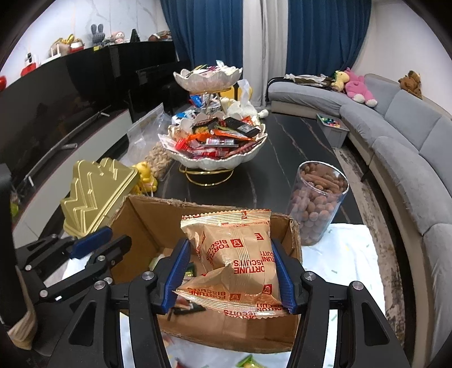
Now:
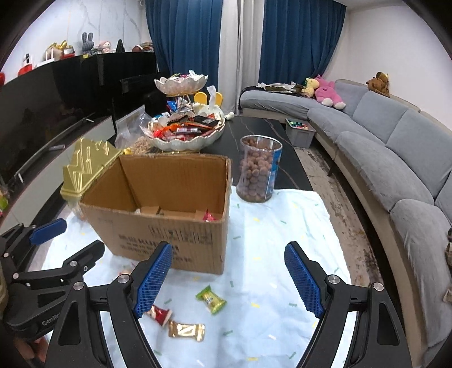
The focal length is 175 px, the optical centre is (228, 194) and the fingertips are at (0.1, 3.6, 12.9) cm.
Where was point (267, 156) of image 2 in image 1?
[331, 198]
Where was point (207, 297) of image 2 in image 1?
[248, 365]
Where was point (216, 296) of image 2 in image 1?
[258, 364]
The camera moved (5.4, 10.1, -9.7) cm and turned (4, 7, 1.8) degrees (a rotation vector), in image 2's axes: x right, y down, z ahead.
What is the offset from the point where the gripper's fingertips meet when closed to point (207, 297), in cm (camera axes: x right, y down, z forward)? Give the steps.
Same point in image 1: (248, 365)
Lens distortion: too large to triangulate
Depth by eye ≈ 24.3 cm
Right of the camera ≈ -3.4 cm
Down from the camera ≈ 16.3 cm
Offset = (right, down, depth) − fingertips = (-3.4, 16.3, 24.3) − (0.1, 3.6, 12.9) = (-3.5, 12.7, 11.4) cm
Between the fingers? no
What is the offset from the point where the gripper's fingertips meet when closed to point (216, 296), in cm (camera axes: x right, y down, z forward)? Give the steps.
Same point in image 1: (258, 364)
Lens distortion: too large to triangulate
Depth by eye ≈ 24.7 cm
Right of the camera ≈ -2.0 cm
Down from the camera ≈ 16.4 cm
Offset = (right, down, depth) − fingertips = (-2.0, 16.4, 24.7) − (0.1, 3.6, 12.9) = (-2.1, 12.8, 11.8) cm
Between the fingers? no
